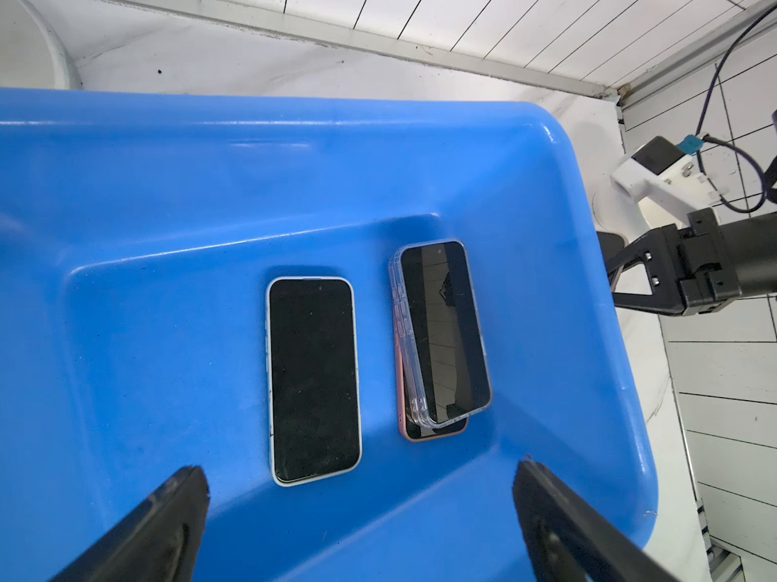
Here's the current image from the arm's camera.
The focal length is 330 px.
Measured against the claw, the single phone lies left.
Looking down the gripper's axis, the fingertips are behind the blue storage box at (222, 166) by 12.3 centimeters.
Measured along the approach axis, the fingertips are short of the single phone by 14.6 centimeters.
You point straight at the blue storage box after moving 6.7 centimeters left and 6.5 centimeters up.
